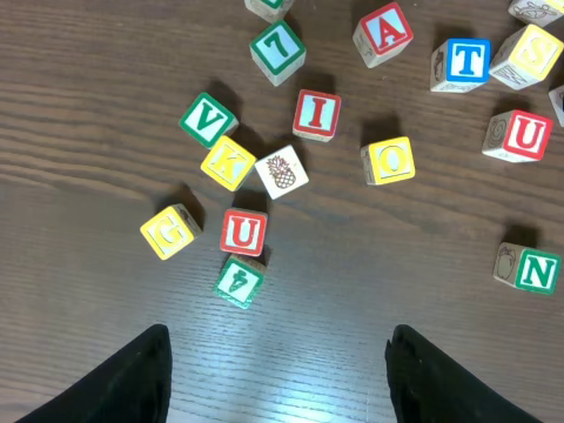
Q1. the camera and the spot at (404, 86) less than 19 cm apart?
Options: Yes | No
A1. No

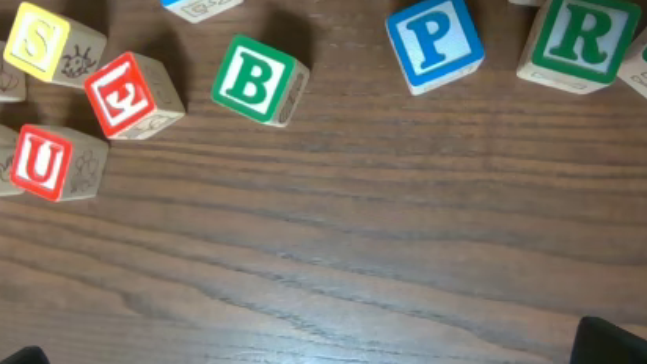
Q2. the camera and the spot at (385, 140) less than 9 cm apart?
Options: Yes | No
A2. No

